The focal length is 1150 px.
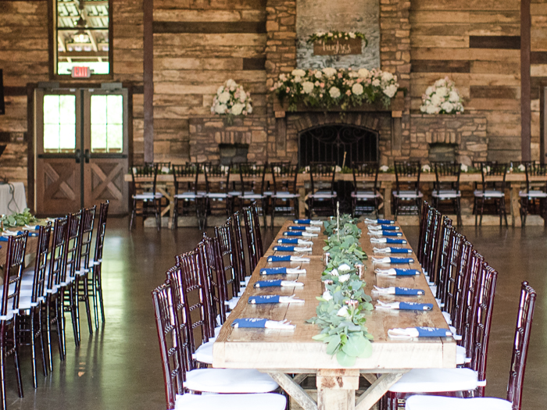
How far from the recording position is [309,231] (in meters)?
8.65

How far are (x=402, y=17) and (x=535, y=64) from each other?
7.65 ft

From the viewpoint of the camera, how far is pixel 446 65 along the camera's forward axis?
702 inches

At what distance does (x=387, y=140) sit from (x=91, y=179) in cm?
469

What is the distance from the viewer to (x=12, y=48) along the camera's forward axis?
18.2m

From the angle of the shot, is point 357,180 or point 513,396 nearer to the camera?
point 513,396

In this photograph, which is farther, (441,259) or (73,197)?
(73,197)

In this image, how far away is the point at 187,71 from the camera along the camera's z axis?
59.0ft

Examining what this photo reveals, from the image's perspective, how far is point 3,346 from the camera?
6757 millimetres

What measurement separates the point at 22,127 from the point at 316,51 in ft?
15.8

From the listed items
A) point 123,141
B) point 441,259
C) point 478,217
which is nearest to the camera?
point 441,259

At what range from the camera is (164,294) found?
454cm

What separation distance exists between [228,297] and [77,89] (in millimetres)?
11234

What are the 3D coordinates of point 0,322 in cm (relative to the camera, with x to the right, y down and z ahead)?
(-150, 64, 651)

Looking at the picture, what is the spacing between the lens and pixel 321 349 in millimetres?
4285

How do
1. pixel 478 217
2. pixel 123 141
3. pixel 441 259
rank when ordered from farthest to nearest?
pixel 123 141, pixel 478 217, pixel 441 259

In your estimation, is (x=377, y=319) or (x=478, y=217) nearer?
(x=377, y=319)

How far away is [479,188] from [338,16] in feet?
11.1

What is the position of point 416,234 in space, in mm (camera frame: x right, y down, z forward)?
(1849, 380, 14805)

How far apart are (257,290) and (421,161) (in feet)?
39.4

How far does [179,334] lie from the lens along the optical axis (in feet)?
15.9

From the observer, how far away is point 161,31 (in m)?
18.0

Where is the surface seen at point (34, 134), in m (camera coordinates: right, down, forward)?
(-3.73, -1.11, 18.31)
